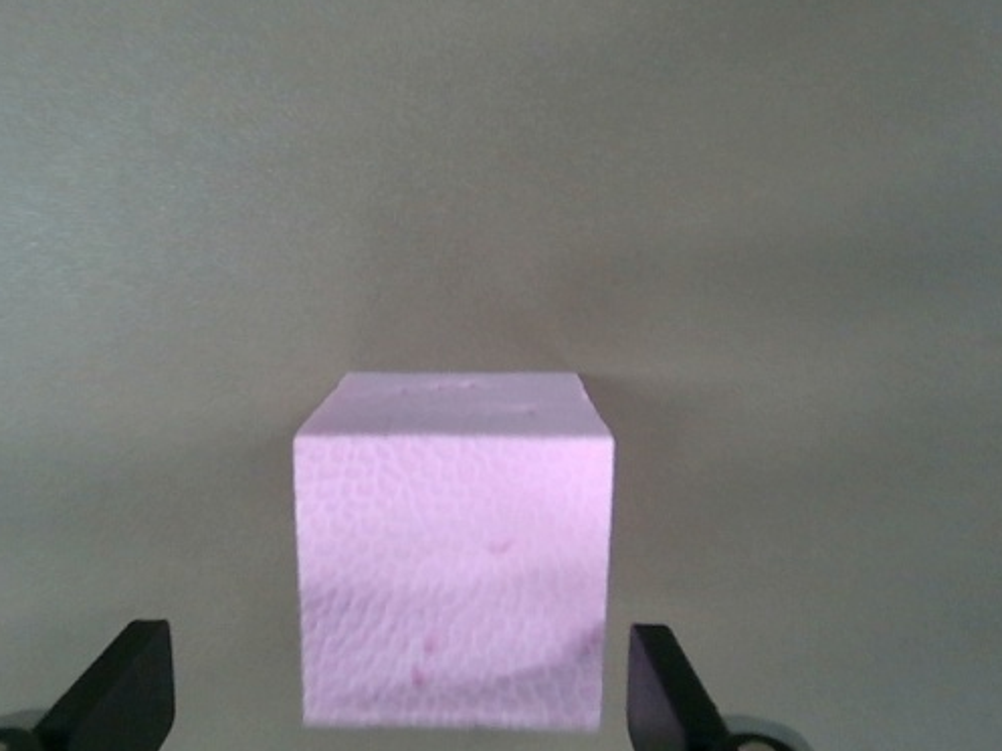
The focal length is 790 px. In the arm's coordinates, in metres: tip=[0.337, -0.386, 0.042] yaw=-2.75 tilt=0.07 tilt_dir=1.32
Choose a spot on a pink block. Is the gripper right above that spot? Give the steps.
Pink block: at (453, 493)
Where the gripper would land: (399, 668)
Gap right in the picture: about 0.014 m
Gap up in the picture: about 0.044 m
Picture right, in the arm's axes = (cos(yaw), sin(yaw)) = (cos(-2.75), sin(-2.75)) = (-0.924, -0.382)
Picture up, in the arm's axes = (-sin(yaw), cos(yaw)) = (0.382, -0.924)
Move = gap right * picture right + gap up * picture up = 0.014 * (-0.924, -0.382) + 0.044 * (0.382, -0.924) = (0.004, -0.046) m
New position = tip + move = (0.337, -0.386) + (0.004, -0.046) = (0.341, -0.432) m
Distance to move = sqrt(0.004^2 + (-0.046)^2) = 0.046 m
Lined up (within 0.02 m)? 0.046 >= 0.02, so no
